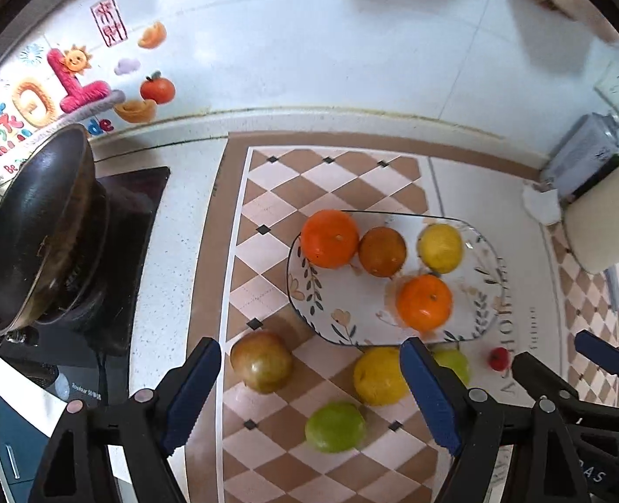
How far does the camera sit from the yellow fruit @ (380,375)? 22.5 centimetres
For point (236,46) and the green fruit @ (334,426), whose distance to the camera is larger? point (236,46)
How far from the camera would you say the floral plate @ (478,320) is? 27.8 centimetres
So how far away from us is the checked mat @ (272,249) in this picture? 33.3 centimetres
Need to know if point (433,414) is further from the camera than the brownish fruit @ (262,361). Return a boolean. false
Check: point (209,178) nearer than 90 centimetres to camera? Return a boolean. true
